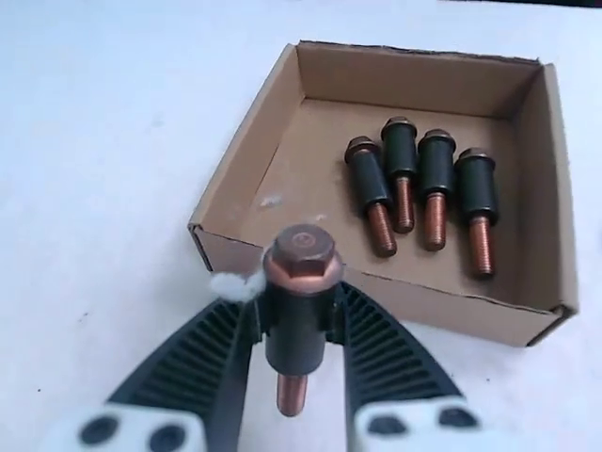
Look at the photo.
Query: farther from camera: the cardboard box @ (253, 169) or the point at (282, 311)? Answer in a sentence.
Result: The cardboard box @ (253, 169) sits farther back.
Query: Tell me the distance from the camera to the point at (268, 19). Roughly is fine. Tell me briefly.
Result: Roughly 0.39 m from the viewpoint.
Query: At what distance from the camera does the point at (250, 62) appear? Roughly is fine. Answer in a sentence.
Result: It's 0.35 m away.
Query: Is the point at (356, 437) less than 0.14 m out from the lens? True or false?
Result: true
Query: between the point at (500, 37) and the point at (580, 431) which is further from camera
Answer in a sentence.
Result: The point at (500, 37) lies farther out.
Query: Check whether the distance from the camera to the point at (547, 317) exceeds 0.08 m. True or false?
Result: true
